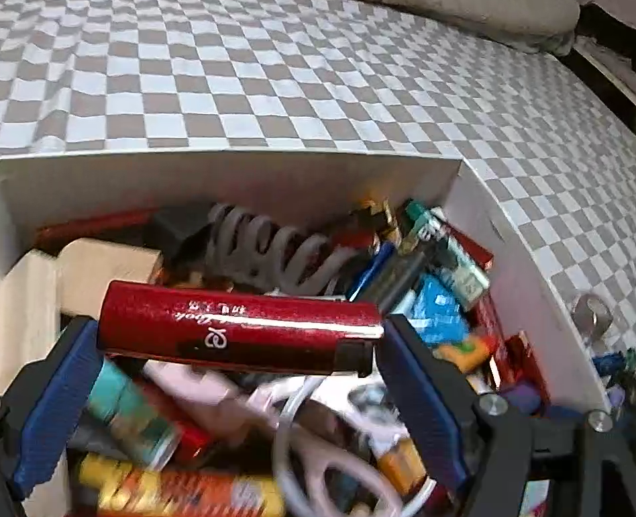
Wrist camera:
more distant: the spot at pixel (x=1, y=269) or the spot at pixel (x=261, y=53) - The spot at pixel (x=261, y=53).
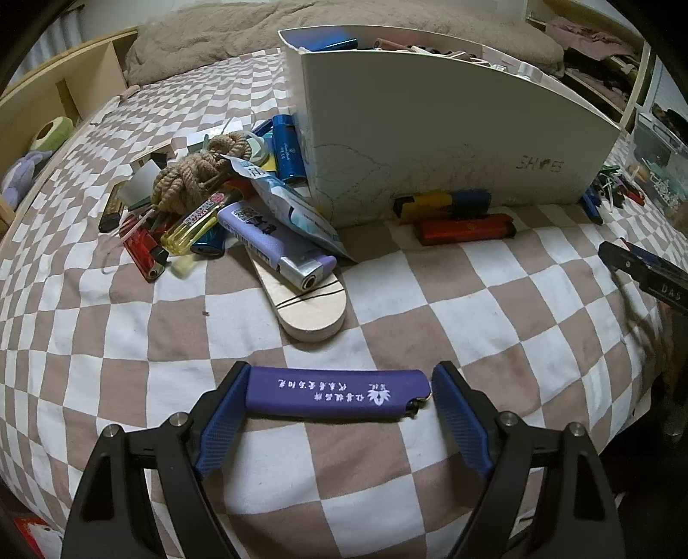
more distant: the spot at pixel (x=277, y=127) or the spot at pixel (x=390, y=220) - The spot at pixel (x=277, y=127).
